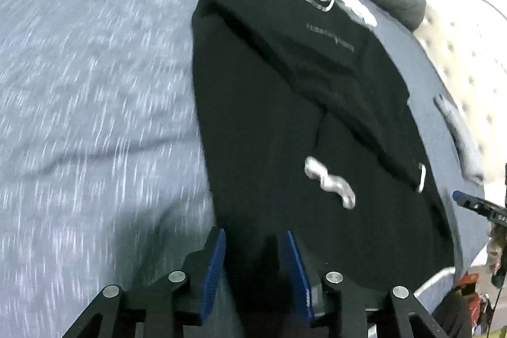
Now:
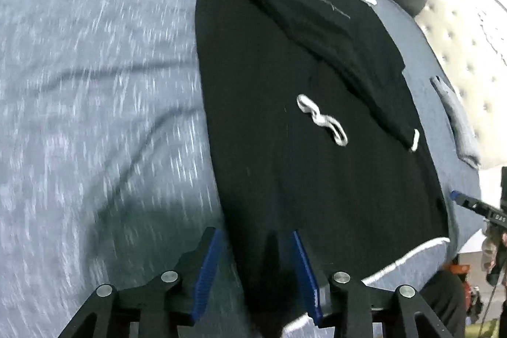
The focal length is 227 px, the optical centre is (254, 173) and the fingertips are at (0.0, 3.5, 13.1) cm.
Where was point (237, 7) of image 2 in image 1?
[237, 58]
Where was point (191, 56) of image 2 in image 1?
[191, 126]
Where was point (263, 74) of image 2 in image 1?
[268, 140]
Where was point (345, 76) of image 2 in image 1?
[352, 125]
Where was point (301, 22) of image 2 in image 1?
[305, 68]
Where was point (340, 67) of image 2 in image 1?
[347, 117]
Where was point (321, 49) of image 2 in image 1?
[327, 98]
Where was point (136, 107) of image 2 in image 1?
[139, 194]
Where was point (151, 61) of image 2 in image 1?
[149, 137]
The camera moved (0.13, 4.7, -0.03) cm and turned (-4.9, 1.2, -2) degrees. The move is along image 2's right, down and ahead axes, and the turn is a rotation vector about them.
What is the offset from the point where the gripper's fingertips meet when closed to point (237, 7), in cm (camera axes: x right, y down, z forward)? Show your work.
Match in image 1: (237, 58)
Lens distortion: too large to triangulate
Depth ≈ 20.2 cm
Right of the camera ≈ -1.8 cm
Down from the camera ≈ -18.4 cm
From the fingertips = (right, down, depth) − fingertips = (-1.8, -18.4, 20.2) − (0.0, 3.5, 13.1) = (-1.8, -21.9, 7.1) cm
Between the fingers? no
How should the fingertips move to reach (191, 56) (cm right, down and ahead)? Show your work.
Match in image 1: (191, 126)
Lens distortion: too large to triangulate
Depth ≈ 17.3 cm
Right of the camera ≈ -5.5 cm
Down from the camera ≈ -10.2 cm
From the fingertips = (right, down, depth) − fingertips = (-5.5, -10.2, 17.3) − (0.0, 3.5, 13.1) = (-5.5, -13.7, 4.2) cm
Between the fingers? no
